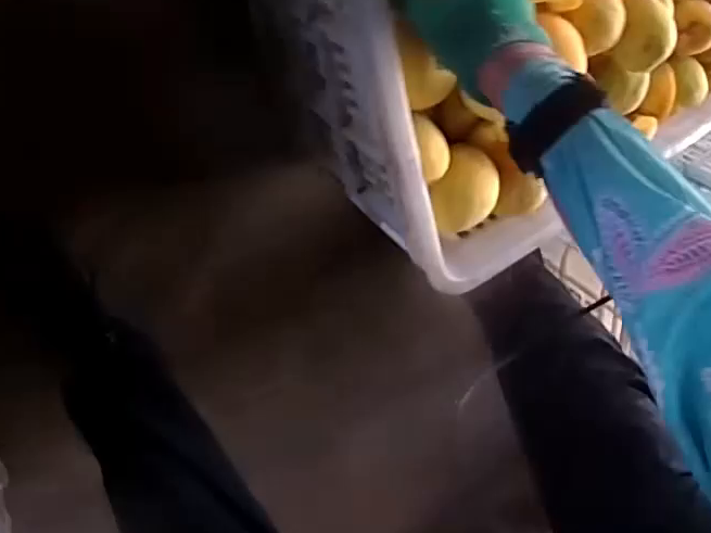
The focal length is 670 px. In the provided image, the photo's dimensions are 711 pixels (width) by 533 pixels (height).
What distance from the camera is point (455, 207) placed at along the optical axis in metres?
0.525

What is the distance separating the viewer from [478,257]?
0.580 metres

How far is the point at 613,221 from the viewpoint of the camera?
305mm

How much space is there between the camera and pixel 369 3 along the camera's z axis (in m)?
0.382

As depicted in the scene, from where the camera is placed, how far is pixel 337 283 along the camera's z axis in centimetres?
86.7

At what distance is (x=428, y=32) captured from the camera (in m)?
0.382

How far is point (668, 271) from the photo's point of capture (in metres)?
0.281

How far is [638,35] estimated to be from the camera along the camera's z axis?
50.8 cm

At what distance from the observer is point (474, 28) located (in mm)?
356
